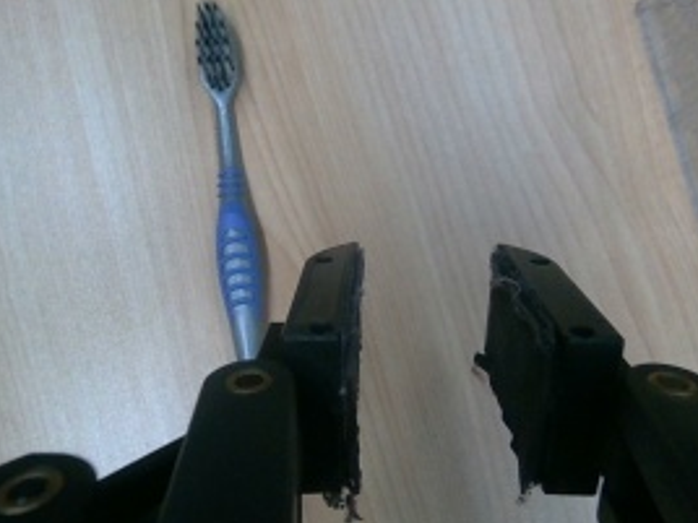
> how far away is the toothbrush seen at 233,204 from the camera in this shot
7.1in
> Looking at this photo, what's the depth of the surface at 209,217?
7.5in
> Estimate the distance from the camera to the surface at 306,37.
7.9in
> The surface at 269,16 — depth?
7.9in
> What's the spatial distance between the toothbrush seen at 233,204 and the surface at 404,240?
2.3in
> Estimate the distance from the camera to the surface at 404,240.
7.7in
> how far away is the surface at 32,295 from the surface at 61,253
0.6in
> I need the actual distance from the surface at 209,217 to the surface at 24,144, not the on-screen one.
2.5in
